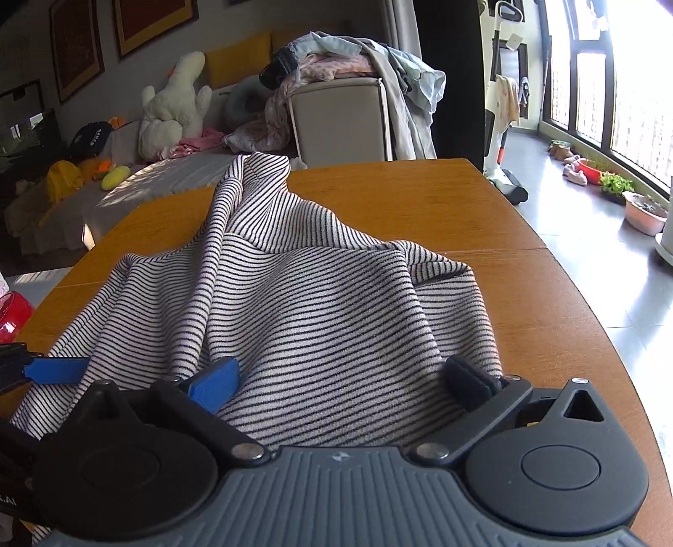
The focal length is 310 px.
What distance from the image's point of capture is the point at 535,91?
8.619 ft

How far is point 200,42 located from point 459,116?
146.5 cm

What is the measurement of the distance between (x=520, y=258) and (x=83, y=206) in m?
1.65

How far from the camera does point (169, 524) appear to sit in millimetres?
34

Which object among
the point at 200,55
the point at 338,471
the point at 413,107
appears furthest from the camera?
the point at 200,55

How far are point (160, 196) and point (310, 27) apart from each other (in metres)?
1.10

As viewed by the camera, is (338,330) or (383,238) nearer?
(338,330)

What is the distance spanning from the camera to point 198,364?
0.14 m

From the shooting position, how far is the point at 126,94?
145.4cm

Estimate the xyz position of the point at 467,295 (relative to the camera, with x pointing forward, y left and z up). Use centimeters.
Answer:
(16.0, -6.9, -0.5)

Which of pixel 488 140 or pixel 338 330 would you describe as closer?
pixel 338 330

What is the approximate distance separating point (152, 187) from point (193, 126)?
485 mm

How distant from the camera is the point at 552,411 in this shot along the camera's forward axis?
0.07 meters

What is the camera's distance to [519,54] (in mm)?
2429

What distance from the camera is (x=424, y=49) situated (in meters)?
0.90

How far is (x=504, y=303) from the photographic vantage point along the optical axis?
0.19 metres

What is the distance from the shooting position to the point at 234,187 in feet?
0.73

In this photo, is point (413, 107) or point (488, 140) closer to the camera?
point (413, 107)

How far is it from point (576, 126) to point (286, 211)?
348.7 centimetres

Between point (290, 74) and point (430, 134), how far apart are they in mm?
553

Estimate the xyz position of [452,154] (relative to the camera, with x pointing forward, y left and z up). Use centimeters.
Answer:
(117.0, -46.7, 54.6)

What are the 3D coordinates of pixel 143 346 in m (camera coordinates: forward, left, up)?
(0.153, 0.113, -0.035)

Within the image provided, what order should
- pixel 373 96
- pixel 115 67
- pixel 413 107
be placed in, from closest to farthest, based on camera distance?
1. pixel 373 96
2. pixel 413 107
3. pixel 115 67
